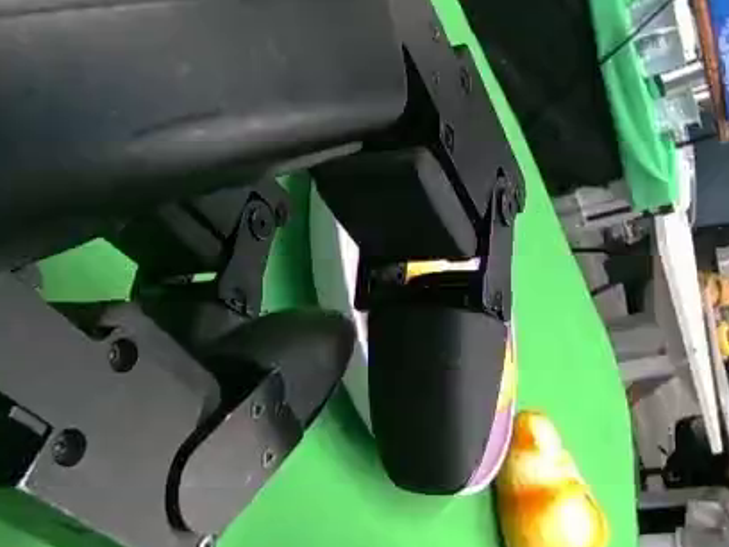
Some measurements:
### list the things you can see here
black robot fingers, a green surface, a yellow and orange lumpy object, a partly hidden white and colorful object, and some cluttered gear in the background.

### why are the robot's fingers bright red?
they aren't red, they're black and dark grey.

### Does the camera see the spot at pixel column 560, row 472 from a shorter distance than the spot at pixel column 719, row 177?
Yep

### Estimate the camera's range to the spot at pixel column 599, row 485. In millimeters, please. A rough figure will do.
About 607 mm from the camera.

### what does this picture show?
a black robotic hand reaches over a bright green surface, with a mostly hidden pale object behind its fingers and a yellow-orange, pear-like item nearby.

### Distance of the spot at pixel column 520, row 347 from the lens? In millimeters, please. A rough figure will do.
Maybe 497 mm.

### I want the depth gap: how far behind the point at column 549, row 510 is the spot at pixel column 660, row 276? In millimeters, please. A rough figure will do.
Around 881 mm, I think.

